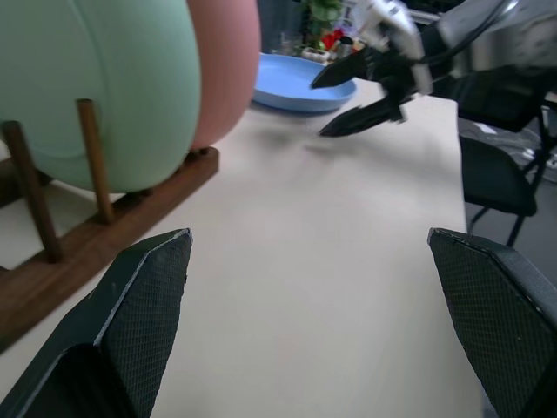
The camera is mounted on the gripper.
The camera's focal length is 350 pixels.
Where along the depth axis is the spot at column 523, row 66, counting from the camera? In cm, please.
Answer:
About 32.5 centimeters.
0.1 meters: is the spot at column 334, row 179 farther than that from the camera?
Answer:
Yes
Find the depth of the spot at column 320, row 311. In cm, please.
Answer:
Roughly 20.4 centimeters from the viewpoint.
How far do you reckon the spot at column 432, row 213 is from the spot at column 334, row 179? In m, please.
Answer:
That's roughly 0.093 meters.
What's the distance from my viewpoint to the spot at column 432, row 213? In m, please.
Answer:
Maybe 0.308 meters.
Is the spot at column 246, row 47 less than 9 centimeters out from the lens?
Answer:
No
